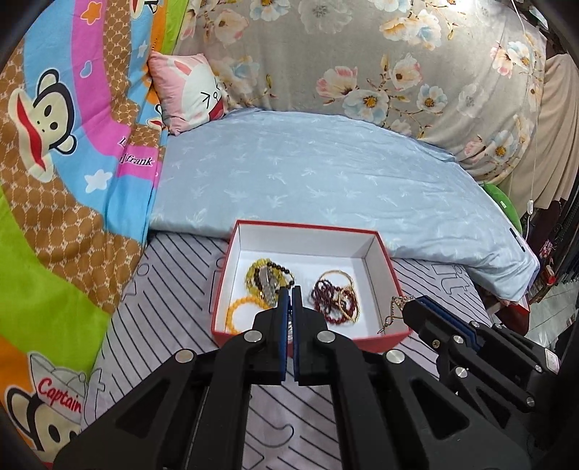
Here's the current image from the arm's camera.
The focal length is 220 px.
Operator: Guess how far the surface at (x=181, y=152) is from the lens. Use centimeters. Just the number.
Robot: 55.8
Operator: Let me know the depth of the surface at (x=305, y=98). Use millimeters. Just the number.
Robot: 905
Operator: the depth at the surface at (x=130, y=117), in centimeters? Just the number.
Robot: 42.2
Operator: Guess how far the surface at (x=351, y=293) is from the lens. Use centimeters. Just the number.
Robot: 33.0
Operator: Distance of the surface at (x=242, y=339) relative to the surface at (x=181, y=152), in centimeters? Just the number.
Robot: 63.0
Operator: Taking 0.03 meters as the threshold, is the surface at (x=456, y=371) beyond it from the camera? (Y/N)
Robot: Y
